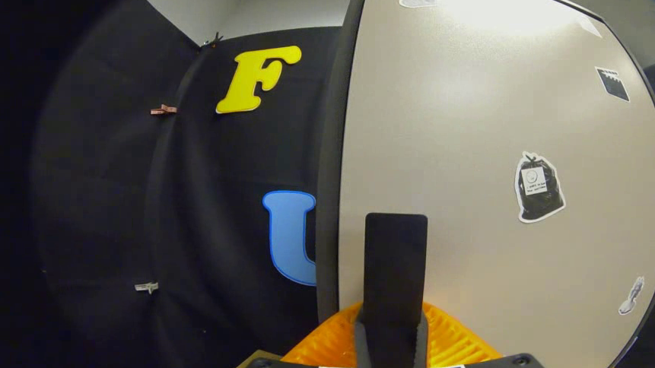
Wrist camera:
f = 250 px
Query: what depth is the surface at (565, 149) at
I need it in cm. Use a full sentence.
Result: The camera sees the surface at (565, 149) at a depth of 11.1 centimetres.
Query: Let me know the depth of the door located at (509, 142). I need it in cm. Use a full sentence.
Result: In camera coordinates, the door located at (509, 142) has a depth of 12.7 centimetres.
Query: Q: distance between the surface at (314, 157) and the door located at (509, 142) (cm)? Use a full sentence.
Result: The door located at (509, 142) lies at a distance from the surface at (314, 157) of about 54.8 centimetres.
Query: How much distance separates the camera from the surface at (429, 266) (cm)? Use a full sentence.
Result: The distance between the lens and the surface at (429, 266) is 13.3 centimetres.
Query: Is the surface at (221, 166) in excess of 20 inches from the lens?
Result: Yes
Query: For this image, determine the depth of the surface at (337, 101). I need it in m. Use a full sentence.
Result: The camera is separated from the surface at (337, 101) by 0.171 metres.
